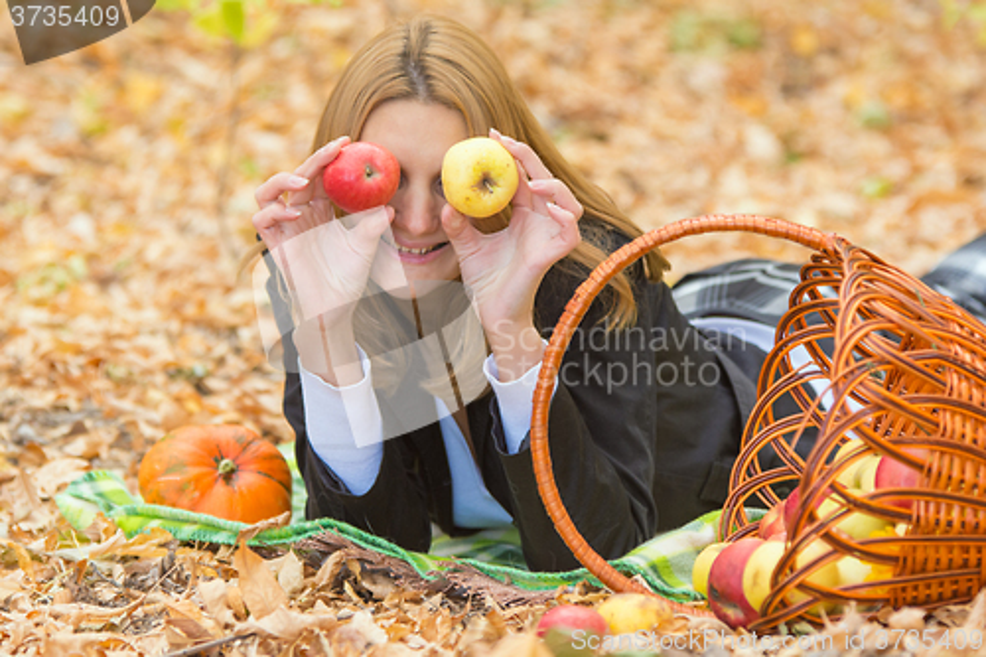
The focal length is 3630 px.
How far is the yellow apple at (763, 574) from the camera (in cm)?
314.5
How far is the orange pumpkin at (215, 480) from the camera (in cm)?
354.7
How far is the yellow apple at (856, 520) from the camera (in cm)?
313.9
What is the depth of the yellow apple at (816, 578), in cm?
313.7
